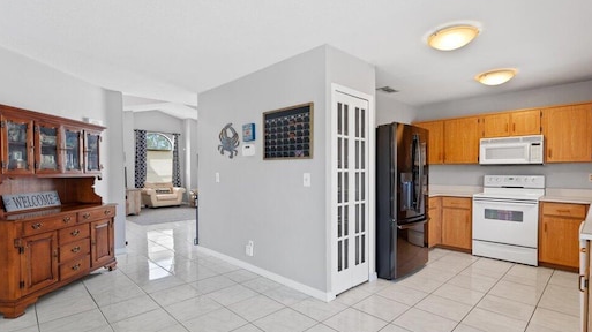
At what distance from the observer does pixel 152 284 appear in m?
3.35

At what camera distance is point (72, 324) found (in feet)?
8.25

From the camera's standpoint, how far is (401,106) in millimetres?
5208

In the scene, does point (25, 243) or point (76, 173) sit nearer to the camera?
point (25, 243)

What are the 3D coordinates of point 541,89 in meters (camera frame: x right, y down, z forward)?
(3.62, -1.13, 4.10)

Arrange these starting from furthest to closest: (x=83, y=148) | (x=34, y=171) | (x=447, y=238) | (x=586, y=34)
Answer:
1. (x=447, y=238)
2. (x=83, y=148)
3. (x=34, y=171)
4. (x=586, y=34)

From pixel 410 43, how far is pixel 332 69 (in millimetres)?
774

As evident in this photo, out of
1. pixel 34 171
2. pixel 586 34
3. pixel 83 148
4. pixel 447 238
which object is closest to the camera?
pixel 586 34

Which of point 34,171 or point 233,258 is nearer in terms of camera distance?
point 34,171

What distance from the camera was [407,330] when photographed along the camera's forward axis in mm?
2258

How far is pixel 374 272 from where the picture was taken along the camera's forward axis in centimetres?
333

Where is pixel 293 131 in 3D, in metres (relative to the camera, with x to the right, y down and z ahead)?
(-0.01, -0.36, 3.10)

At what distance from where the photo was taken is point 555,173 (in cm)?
397

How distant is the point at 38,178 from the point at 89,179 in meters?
0.55

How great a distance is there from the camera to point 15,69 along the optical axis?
3233 mm

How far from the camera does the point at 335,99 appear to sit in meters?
2.85

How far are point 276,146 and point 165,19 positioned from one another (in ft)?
5.08

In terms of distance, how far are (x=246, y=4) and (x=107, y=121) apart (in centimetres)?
347

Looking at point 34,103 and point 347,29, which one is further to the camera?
point 34,103

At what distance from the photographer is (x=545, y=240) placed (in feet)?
11.7

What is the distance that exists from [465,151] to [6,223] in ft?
18.3

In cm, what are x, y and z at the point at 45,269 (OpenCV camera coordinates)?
(-239, 100, 296)

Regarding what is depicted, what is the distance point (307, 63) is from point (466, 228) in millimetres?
3426
